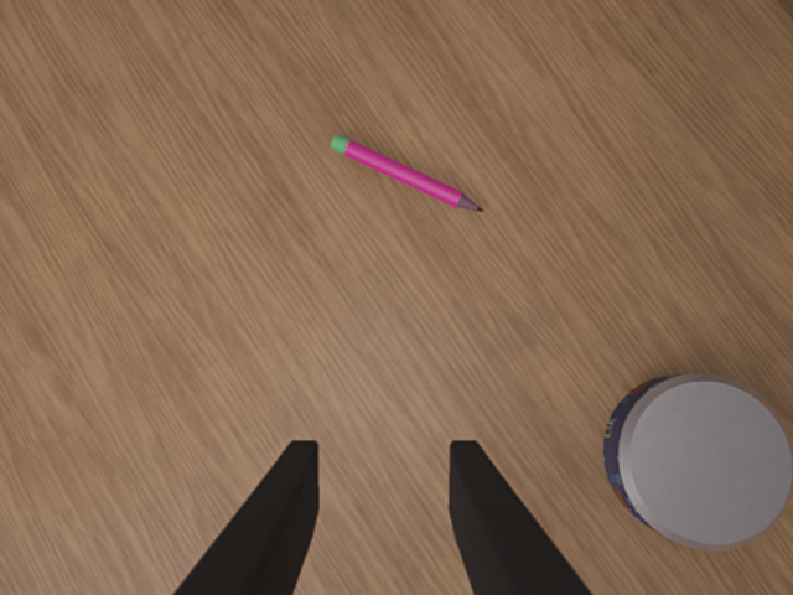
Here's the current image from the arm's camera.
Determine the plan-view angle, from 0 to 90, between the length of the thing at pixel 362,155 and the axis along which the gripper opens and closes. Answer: 27 deg
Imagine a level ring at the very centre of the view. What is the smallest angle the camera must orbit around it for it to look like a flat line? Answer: 81 deg
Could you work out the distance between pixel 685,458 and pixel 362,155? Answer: 234 mm
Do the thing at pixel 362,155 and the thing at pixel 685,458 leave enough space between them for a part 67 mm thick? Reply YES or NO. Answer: YES
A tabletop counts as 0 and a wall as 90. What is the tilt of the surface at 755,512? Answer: 0 deg
